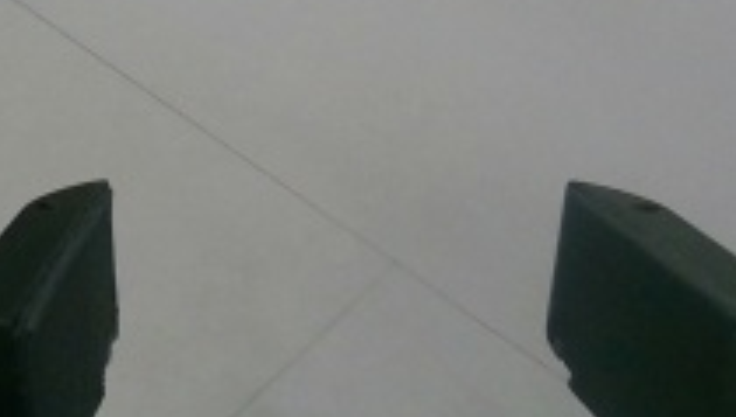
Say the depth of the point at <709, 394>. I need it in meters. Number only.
0.078
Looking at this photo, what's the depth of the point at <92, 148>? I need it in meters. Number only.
0.213
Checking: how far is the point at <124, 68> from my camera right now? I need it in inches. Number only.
9.3
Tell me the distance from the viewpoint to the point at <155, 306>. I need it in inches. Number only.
7.2
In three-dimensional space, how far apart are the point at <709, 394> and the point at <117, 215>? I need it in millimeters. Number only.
157
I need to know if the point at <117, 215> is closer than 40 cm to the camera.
yes
